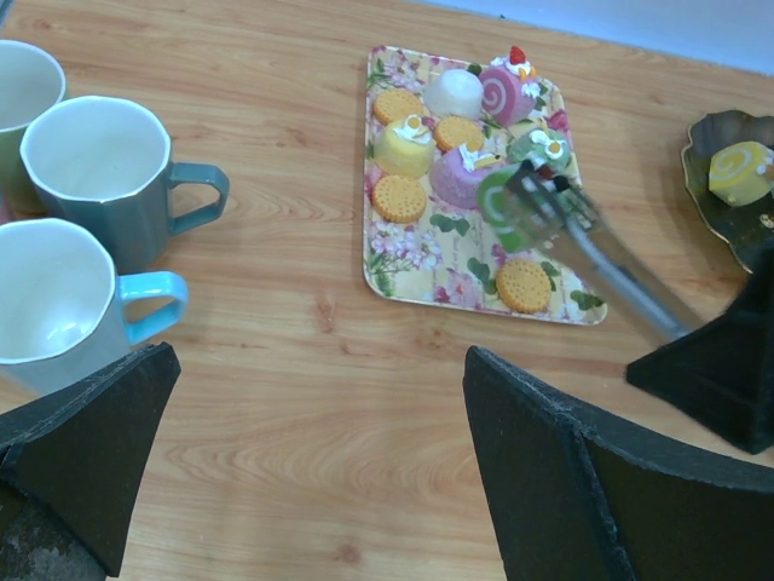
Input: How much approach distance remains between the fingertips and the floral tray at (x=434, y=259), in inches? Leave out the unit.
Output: 8.8
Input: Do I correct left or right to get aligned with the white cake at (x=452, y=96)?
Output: right
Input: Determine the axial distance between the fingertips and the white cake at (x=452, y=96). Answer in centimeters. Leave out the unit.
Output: 39.0
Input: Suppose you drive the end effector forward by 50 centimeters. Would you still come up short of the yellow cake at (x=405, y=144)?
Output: no
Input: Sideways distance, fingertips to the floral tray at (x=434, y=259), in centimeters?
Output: 10.0 right
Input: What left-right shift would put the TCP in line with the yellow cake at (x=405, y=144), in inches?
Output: 3.1 right
